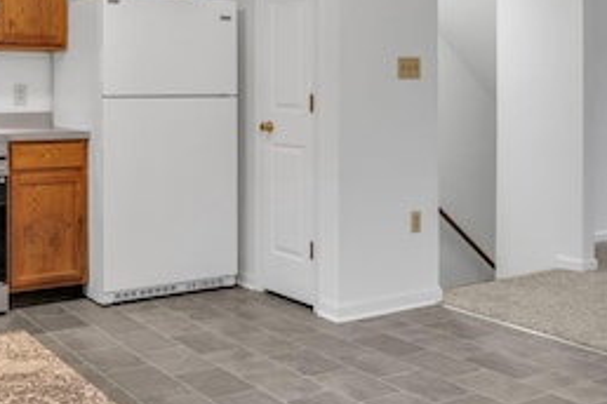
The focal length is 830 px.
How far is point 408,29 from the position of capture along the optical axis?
170 inches

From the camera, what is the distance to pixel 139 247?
14.7 feet

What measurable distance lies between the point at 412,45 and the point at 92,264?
2070mm

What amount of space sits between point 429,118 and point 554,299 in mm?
1190

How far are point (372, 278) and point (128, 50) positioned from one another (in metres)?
1.74

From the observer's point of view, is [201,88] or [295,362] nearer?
[295,362]

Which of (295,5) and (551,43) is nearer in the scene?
(295,5)

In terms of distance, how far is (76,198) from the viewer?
4.47m

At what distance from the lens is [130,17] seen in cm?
431

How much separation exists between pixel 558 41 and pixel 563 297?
1.68m

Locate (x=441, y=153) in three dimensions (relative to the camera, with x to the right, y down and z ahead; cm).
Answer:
(112, -42, 701)

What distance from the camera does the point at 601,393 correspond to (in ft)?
10.9

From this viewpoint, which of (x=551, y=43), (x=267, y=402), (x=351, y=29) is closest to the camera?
(x=267, y=402)

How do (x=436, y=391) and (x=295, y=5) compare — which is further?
(x=295, y=5)

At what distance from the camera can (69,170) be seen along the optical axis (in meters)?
4.43

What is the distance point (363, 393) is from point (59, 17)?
271cm

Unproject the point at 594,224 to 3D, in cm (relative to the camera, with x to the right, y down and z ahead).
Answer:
(191, 12, 579)

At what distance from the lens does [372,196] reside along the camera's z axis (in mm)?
4257

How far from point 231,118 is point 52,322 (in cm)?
147

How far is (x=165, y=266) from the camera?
4557 mm

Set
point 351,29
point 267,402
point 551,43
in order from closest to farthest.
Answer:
1. point 267,402
2. point 351,29
3. point 551,43

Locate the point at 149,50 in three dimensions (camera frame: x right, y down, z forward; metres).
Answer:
(-0.83, -0.82, 4.37)

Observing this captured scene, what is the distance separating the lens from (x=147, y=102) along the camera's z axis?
4.40 meters
